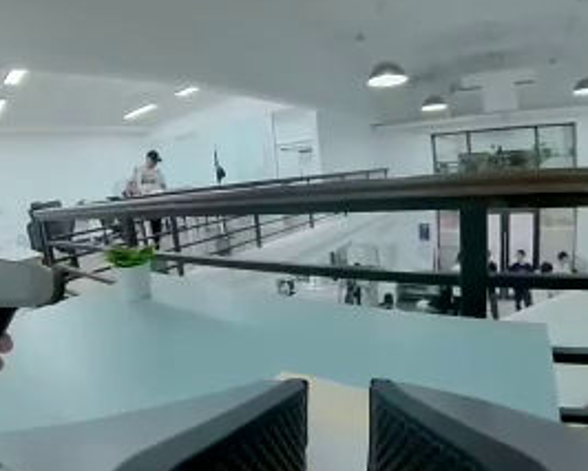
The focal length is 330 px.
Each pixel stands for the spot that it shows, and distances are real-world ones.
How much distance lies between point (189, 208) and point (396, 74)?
3567mm

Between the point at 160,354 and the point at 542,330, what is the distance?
2.245 feet

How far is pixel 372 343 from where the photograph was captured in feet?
1.795

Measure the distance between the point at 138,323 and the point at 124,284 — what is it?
0.177 meters

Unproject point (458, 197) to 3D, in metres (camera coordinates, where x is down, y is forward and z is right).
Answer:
(-0.076, 0.631, 0.336)

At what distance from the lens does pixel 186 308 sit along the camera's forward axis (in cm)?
81.7

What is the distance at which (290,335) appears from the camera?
0.626 metres

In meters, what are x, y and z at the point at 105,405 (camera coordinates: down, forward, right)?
(0.256, 0.453, -0.289)

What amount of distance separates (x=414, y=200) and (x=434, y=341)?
0.310 m

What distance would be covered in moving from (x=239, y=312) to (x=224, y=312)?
0.037 m

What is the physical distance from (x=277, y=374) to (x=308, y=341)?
0.107m

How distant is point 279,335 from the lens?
633mm

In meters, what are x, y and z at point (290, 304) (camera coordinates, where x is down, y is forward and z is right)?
(0.159, 0.773, -0.009)

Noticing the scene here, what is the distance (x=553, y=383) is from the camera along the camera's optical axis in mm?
346

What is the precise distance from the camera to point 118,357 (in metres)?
0.597

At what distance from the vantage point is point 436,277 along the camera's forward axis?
0.719m

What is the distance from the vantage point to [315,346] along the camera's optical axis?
574 millimetres

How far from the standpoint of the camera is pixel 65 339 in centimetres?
68.3
